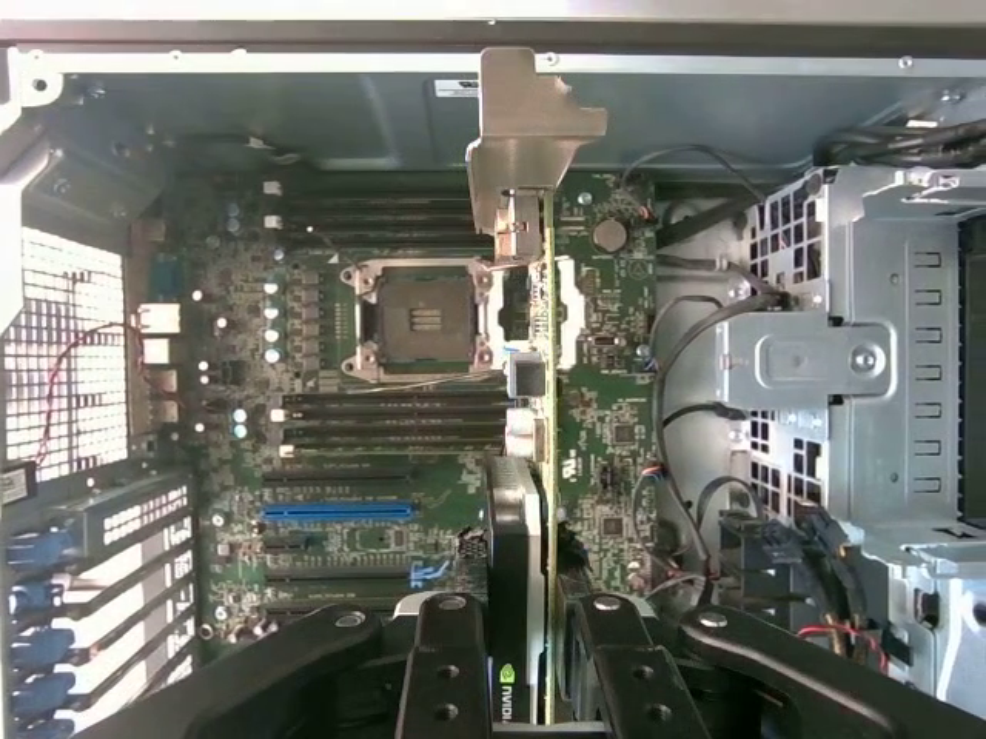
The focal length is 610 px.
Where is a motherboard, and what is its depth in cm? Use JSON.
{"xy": [358, 324], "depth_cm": 36.5}
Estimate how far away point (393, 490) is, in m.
0.37
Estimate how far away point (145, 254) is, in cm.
35.1
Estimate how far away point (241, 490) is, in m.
0.37
